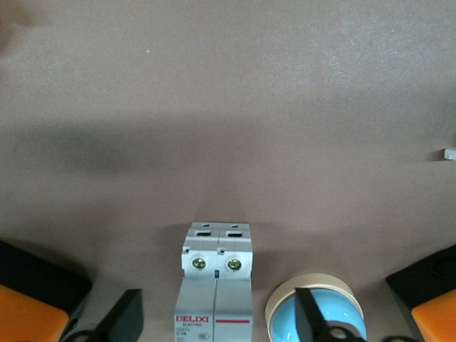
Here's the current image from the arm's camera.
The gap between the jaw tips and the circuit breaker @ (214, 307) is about 29 millimetres.
